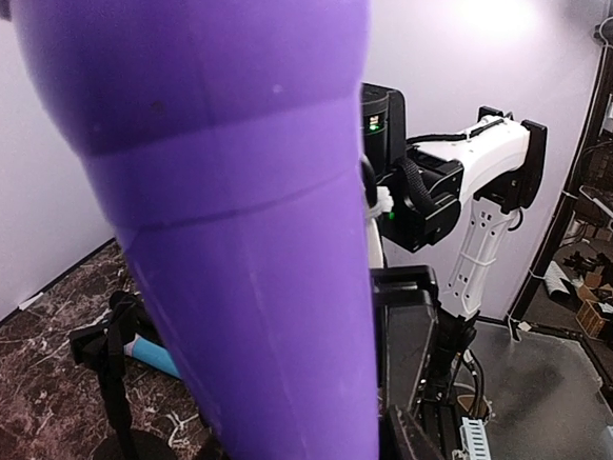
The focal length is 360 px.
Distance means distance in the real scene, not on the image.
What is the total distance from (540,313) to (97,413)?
2976 mm

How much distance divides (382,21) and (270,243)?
713mm

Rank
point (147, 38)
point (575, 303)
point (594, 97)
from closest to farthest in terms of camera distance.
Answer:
point (147, 38)
point (594, 97)
point (575, 303)

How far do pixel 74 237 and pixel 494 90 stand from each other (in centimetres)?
93.7

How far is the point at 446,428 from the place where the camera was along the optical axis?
0.480 metres

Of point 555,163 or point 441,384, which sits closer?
point 441,384

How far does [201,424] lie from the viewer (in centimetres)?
42.5

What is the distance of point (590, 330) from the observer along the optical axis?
7.290 feet

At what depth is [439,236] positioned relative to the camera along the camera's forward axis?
0.874 feet

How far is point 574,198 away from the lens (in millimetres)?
634

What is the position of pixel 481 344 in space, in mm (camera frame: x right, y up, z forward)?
(385, -250, 702)

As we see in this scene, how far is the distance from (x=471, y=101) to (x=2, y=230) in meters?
0.906

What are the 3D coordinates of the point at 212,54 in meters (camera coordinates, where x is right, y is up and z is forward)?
(-0.011, 0.020, 0.037)

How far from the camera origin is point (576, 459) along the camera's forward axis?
41.4 cm

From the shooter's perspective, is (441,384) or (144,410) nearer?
(144,410)

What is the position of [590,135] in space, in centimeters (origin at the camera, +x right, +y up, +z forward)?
(60.1, 20.5, 58.4)

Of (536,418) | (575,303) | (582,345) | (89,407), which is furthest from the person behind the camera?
(575,303)

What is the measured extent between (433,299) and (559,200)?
2.358 feet

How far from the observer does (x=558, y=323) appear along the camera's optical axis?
2.305m

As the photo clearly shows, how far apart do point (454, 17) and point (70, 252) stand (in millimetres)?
937

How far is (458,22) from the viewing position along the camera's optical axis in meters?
0.586

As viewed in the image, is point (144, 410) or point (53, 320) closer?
point (144, 410)

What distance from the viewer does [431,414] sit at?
0.504 m
